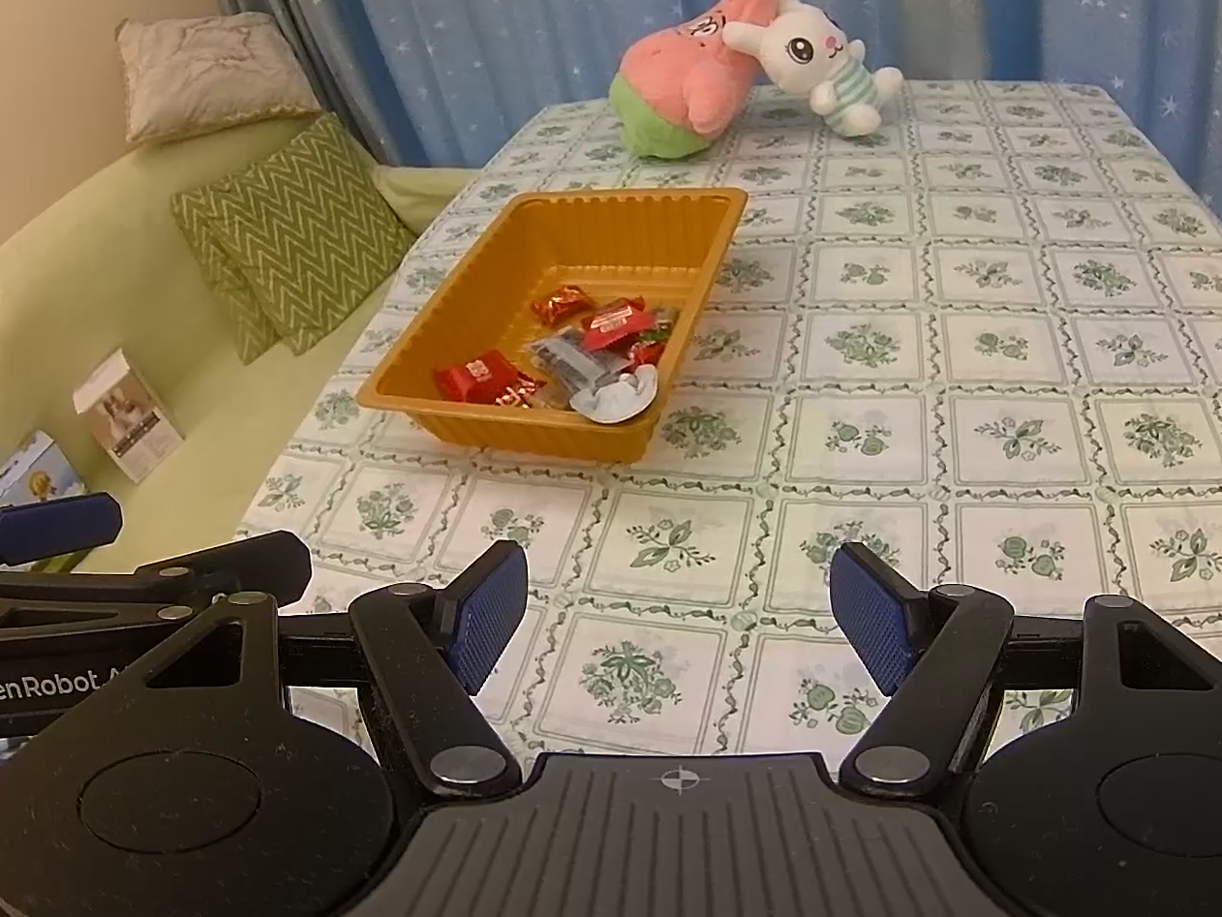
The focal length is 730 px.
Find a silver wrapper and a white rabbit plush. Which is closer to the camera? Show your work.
Silver wrapper: at (620, 395), depth ≈ 38.7 cm
White rabbit plush: at (827, 65), depth ≈ 70.4 cm
Depths: 38.7 < 70.4
Closer to the camera: silver wrapper
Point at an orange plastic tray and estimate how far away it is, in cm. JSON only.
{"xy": [486, 254], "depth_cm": 57.6}
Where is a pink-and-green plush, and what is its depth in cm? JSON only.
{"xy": [690, 96], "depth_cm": 69.1}
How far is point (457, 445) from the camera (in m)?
0.495
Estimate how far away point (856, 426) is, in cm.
44.7
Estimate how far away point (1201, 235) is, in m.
0.520
